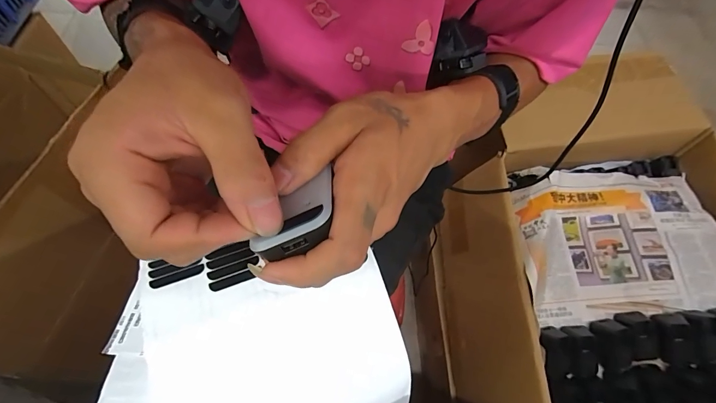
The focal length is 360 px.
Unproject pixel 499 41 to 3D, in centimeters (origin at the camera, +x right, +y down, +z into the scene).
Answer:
(12.6, -14.2, 32.1)

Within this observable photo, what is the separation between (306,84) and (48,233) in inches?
16.85

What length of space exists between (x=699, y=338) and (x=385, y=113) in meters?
0.627

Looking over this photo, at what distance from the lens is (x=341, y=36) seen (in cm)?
28.5

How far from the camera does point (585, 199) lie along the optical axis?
637 millimetres

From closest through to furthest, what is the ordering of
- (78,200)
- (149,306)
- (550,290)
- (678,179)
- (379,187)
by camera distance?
(379,187) < (149,306) < (78,200) < (550,290) < (678,179)

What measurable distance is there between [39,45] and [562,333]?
1.187m

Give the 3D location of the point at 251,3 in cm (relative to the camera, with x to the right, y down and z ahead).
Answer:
(-7.6, -14.1, 25.7)

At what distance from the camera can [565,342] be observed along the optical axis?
0.524 metres

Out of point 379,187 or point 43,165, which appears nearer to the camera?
point 379,187

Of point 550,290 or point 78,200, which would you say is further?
point 550,290

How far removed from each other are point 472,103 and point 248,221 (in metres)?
0.181

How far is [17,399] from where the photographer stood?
2.638 ft

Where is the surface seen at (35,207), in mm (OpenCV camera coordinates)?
(-410, 8, 457)

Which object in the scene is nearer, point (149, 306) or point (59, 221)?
point (149, 306)

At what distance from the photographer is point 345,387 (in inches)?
10.24

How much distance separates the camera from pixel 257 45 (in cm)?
29.0

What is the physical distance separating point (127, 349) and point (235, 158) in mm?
189

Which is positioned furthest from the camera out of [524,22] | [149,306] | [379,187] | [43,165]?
[43,165]

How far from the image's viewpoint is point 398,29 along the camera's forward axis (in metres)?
0.260

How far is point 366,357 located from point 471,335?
467 millimetres

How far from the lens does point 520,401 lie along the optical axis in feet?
1.778

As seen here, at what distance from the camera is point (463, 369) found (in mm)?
655
